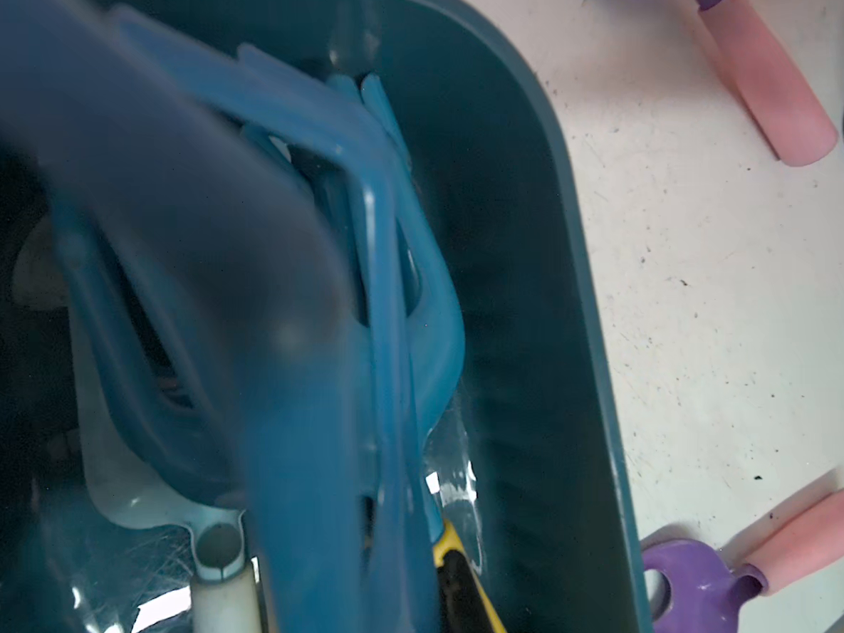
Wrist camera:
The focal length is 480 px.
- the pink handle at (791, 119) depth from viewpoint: 24.2 centimetres
